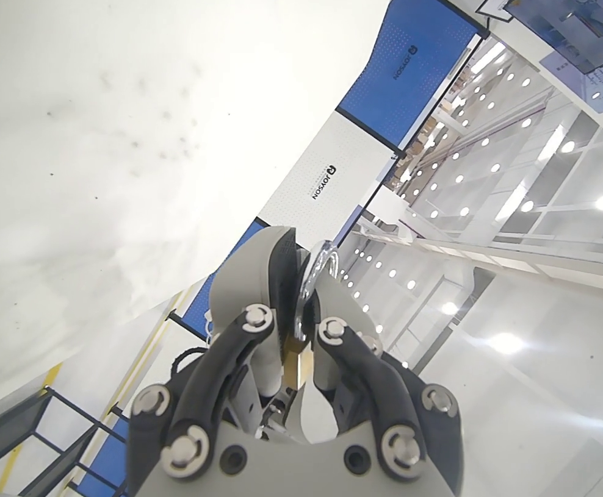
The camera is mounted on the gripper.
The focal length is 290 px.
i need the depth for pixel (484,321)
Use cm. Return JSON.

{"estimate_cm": 750}

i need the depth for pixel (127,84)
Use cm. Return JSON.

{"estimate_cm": 13}

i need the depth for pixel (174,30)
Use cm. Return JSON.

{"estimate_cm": 13}

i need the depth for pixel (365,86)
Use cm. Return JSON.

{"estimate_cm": 293}

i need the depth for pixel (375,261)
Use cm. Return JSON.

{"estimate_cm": 1223}

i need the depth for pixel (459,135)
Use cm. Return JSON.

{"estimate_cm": 1104}

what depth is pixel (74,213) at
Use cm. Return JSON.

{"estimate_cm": 15}

